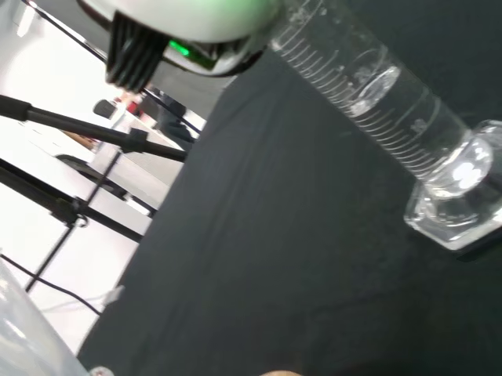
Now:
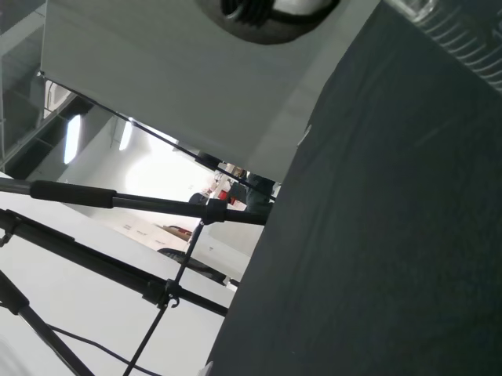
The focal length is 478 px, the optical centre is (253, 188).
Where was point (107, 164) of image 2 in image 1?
[3, 51]
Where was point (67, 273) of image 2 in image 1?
out of view
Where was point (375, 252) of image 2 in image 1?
[287, 227]
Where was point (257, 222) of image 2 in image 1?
[176, 158]
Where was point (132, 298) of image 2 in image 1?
[26, 203]
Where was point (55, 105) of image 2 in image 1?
out of view
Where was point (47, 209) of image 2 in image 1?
out of view
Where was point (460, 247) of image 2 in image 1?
[353, 244]
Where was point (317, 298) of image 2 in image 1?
[232, 253]
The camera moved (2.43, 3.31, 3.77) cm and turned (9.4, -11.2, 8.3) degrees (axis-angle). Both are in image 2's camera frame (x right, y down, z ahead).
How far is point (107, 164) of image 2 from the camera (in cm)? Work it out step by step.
In image 1: (3, 51)
Lens distortion: small
Without the rotation = (3, 51) rotated by (-9.4, 11.2, -8.3) degrees = (107, 167)
Parallax in y = 167 − 164 = 3 px, too small to triangulate
Depth by eye ≈ 706.7 cm
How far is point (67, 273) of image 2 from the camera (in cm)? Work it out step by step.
In image 1: out of view, so can't triangulate
Depth by eye ≈ 203.2 cm
